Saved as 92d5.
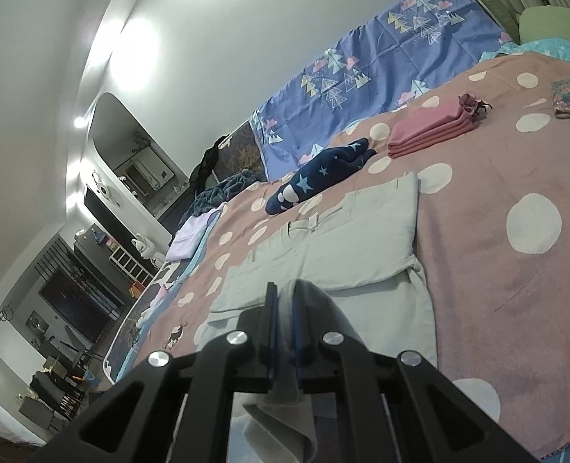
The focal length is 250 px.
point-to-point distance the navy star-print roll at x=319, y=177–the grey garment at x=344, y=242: 0.309 m
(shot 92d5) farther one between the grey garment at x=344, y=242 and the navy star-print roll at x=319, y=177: The navy star-print roll
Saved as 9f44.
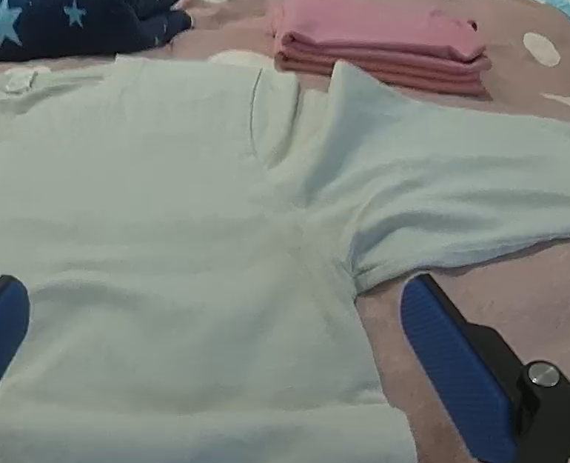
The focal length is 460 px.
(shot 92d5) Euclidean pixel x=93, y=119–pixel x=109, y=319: 3.933 m
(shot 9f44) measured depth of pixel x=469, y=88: 0.371 m
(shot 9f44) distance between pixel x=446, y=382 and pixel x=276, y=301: 0.126 m
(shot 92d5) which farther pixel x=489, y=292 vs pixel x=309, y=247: Pixel x=309, y=247
